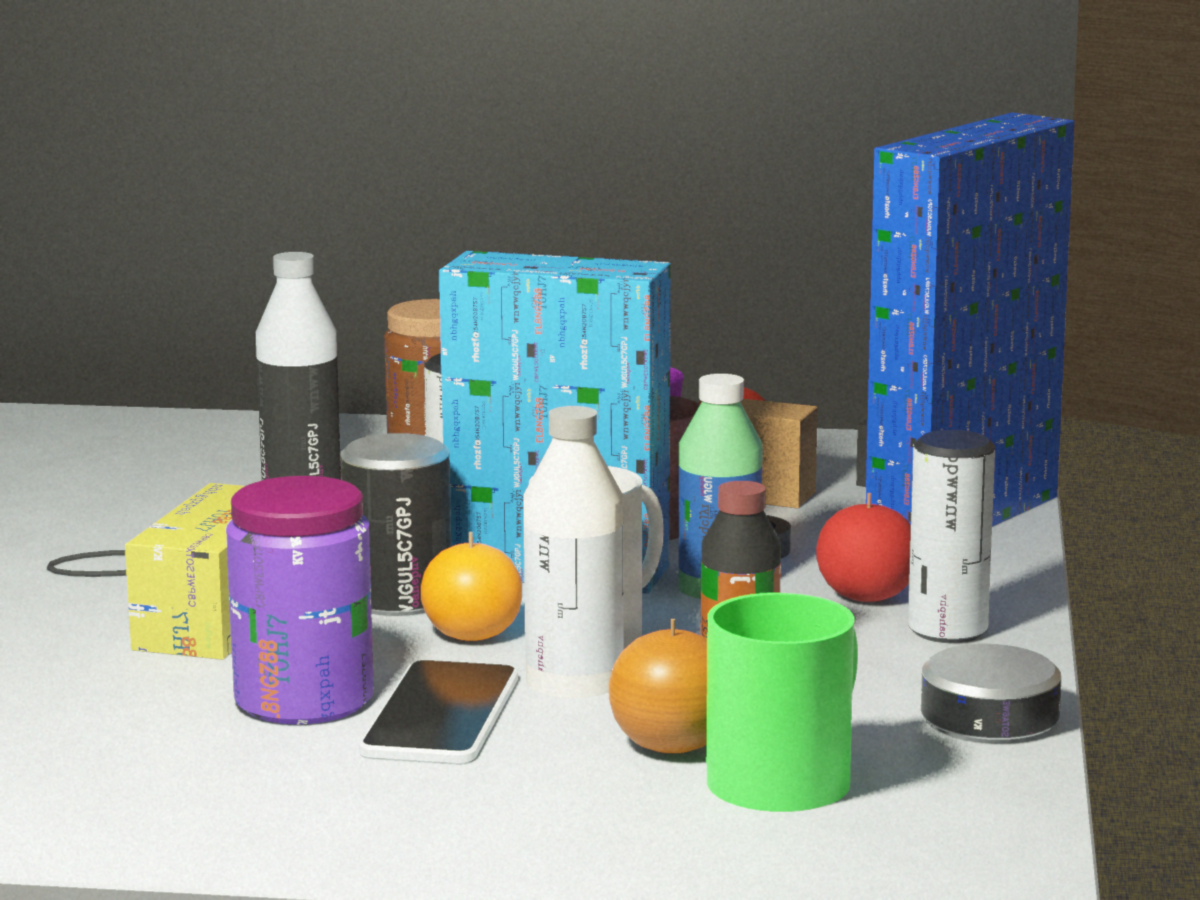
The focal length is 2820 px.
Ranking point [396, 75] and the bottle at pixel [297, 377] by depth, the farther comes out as point [396, 75].
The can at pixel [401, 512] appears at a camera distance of 1.90 metres.
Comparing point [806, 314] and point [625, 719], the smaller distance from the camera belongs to point [625, 719].
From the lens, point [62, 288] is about 2.53 metres away.
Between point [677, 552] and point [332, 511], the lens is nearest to point [332, 511].
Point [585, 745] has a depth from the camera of 1.70 metres.
